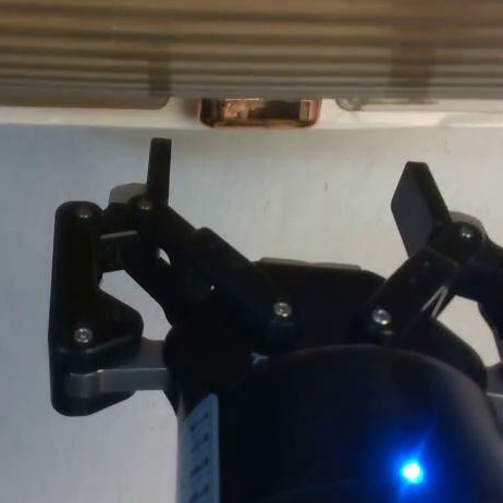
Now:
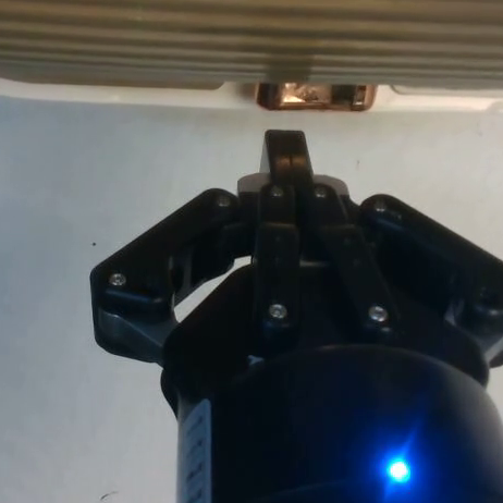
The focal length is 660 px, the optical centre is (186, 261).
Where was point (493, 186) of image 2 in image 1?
[464, 207]
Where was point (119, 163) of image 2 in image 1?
[84, 193]
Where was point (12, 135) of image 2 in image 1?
out of view
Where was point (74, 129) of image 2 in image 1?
[38, 159]
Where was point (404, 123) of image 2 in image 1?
[370, 145]
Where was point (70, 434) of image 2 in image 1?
[44, 475]
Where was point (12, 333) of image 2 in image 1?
out of view
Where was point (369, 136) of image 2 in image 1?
[336, 159]
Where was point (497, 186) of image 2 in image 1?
[467, 206]
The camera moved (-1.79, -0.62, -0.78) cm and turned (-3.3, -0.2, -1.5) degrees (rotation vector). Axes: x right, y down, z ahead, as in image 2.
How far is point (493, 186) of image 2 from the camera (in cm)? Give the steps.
In image 1: (464, 207)
Lens distortion: small
With the camera's turn undone = (464, 207) rotated by (3.3, 0.2, 1.5) degrees = (470, 176)
Parallax in x = 470 - 493 = -23 px
Pixels from centre = 470 - 186 = 284 px
Depth = (focal length × move right - pixels from centre × move ahead) / parallax = (660 × (-1.79) - 284 × (-0.78)) / (-23) = (-1181.4 - (-221.52)) / (-23) = -959.88 / (-23) = 41.7 cm
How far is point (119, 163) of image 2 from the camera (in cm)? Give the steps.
In image 1: (84, 193)
Lens distortion: small
With the camera's turn undone = (84, 193) rotated by (3.3, 0.2, 1.5) degrees = (88, 152)
Parallax in x = 88 - 119 = -31 px
Pixels from centre = 88 - 186 = -98 px
Depth = (focal length × move right - pixels from centre × move ahead) / parallax = (660 × (-1.79) - (-98) × (-0.78)) / (-31) = (-1181.4 - 76.44) / (-31) = -1257.84 / (-31) = 40.6 cm
